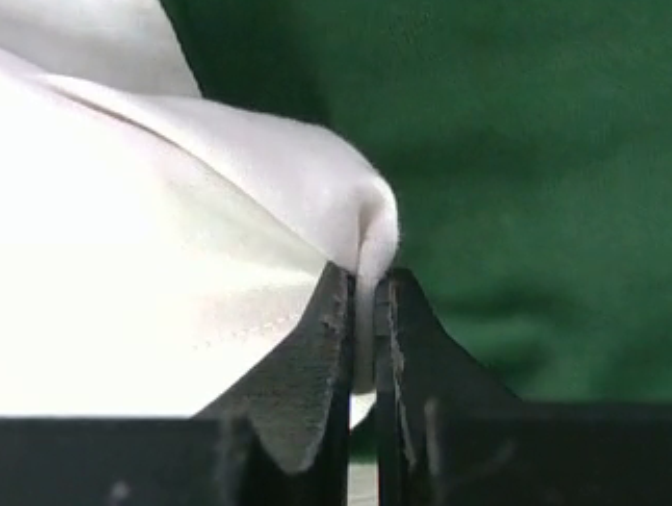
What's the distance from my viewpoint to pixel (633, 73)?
approx. 16 cm

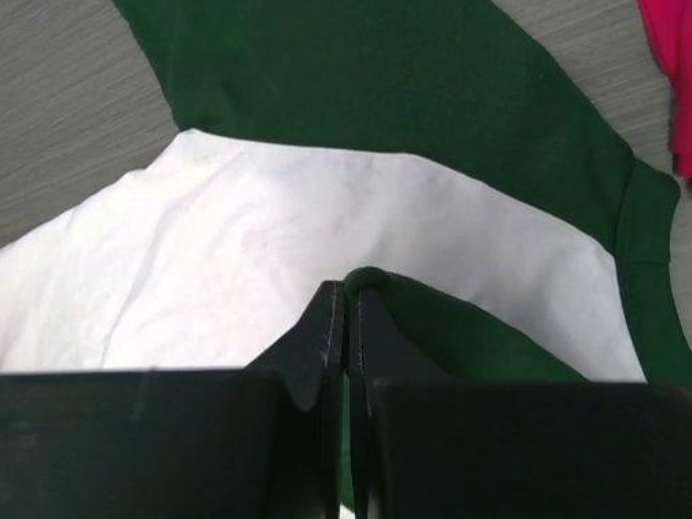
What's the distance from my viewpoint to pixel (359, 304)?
approx. 12 cm

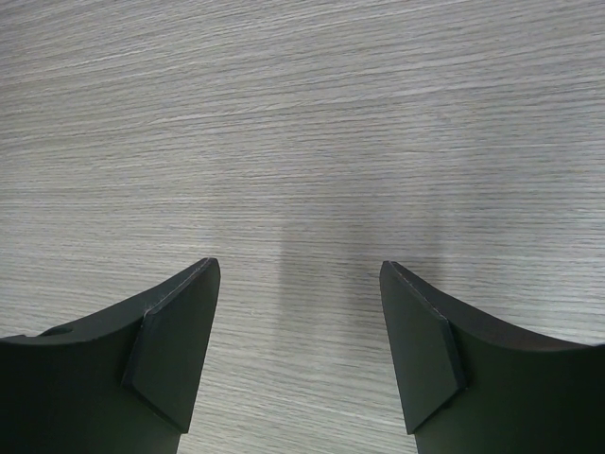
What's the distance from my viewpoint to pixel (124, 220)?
approx. 25 cm

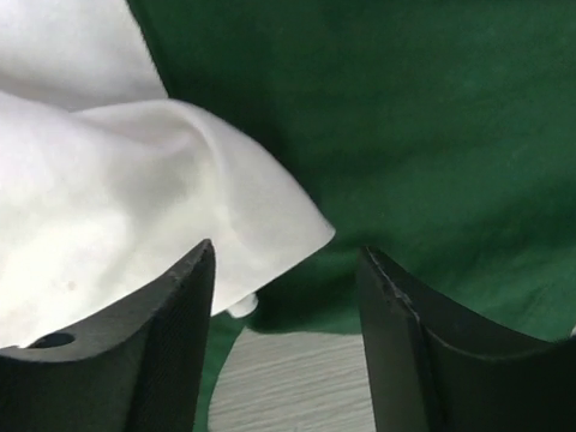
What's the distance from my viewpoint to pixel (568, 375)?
approx. 4 cm

